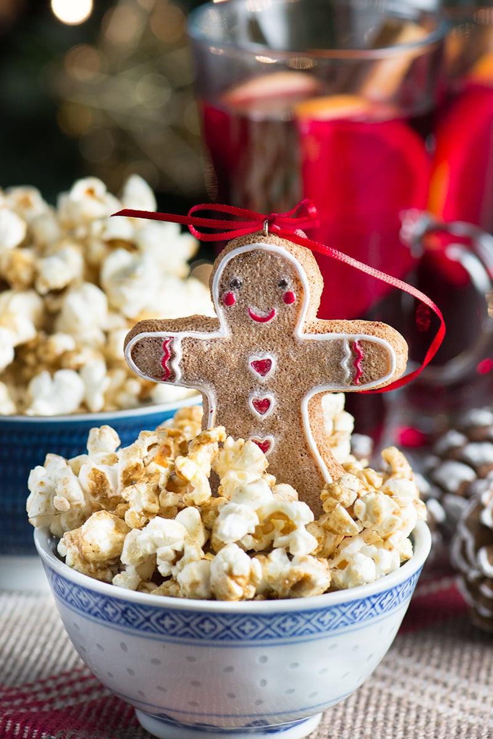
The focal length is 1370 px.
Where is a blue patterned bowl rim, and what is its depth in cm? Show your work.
Location: (244, 606)
Endpoints: (45, 565), (418, 574)
Apparent size = √((418 − 45)² + (574 − 565)²) = 373 px
Real size ≈ 10.9 cm
Depth = focal length × real size / apparent size = 1370 × 10.9 / 373 = 40.0 cm
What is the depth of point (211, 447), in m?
0.426
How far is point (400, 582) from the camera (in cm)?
41.0
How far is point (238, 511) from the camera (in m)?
0.403
